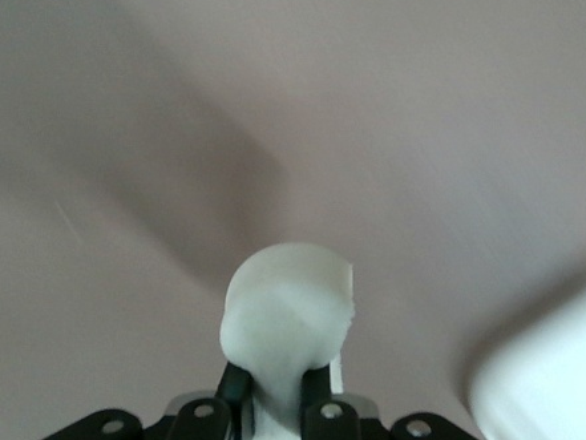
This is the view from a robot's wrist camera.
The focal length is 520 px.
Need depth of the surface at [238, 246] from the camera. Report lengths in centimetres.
21.2

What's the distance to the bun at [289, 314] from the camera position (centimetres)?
13.5

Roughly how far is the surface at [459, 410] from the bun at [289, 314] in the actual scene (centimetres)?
15.4

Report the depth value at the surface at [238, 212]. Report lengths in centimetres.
20.6

